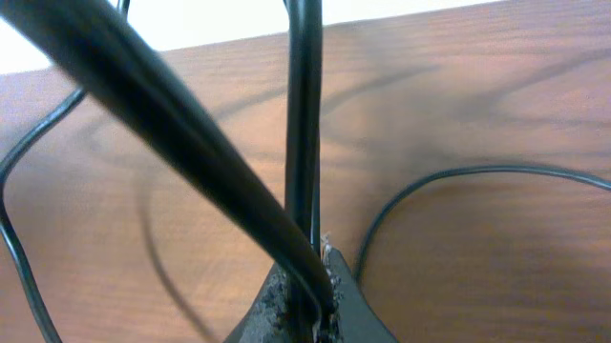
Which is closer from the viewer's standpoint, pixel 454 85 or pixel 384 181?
pixel 384 181

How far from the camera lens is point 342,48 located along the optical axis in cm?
26.1

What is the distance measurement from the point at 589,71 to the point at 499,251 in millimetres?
143

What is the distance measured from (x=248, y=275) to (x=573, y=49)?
0.878 feet

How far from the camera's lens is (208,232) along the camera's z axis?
8.05 inches

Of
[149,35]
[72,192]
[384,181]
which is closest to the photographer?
[384,181]

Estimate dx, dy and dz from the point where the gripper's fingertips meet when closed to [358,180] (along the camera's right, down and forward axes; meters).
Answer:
(0.036, -0.028, 0.105)

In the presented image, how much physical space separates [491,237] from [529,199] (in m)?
0.032

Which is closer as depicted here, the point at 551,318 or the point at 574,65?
the point at 551,318

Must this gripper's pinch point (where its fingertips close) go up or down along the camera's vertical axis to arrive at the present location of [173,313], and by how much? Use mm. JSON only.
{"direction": "down", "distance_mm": 51}

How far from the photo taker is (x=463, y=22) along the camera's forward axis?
247mm

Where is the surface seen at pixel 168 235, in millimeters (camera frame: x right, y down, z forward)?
(-91, 45, 209)

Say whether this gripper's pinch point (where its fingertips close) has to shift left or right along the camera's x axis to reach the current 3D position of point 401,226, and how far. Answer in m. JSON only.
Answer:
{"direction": "right", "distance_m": 0.058}

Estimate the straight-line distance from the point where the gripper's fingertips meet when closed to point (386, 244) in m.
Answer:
0.096

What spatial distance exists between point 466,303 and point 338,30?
23.0 cm

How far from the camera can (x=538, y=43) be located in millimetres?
222

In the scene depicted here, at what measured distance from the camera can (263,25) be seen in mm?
274

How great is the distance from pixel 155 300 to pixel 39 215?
0.135 metres

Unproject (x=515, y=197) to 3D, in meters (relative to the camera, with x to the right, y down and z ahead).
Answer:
(0.121, 0.016, 0.175)

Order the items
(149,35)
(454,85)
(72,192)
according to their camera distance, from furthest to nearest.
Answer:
(149,35) > (72,192) > (454,85)

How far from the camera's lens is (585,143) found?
0.181 metres

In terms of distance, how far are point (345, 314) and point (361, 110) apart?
185 millimetres

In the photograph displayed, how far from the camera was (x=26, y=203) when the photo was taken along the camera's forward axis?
0.824ft

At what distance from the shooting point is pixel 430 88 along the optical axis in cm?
22.3

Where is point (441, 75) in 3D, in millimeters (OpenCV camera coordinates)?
(102, -69, 226)

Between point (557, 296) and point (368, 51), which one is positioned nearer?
point (557, 296)

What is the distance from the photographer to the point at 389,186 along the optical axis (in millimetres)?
194
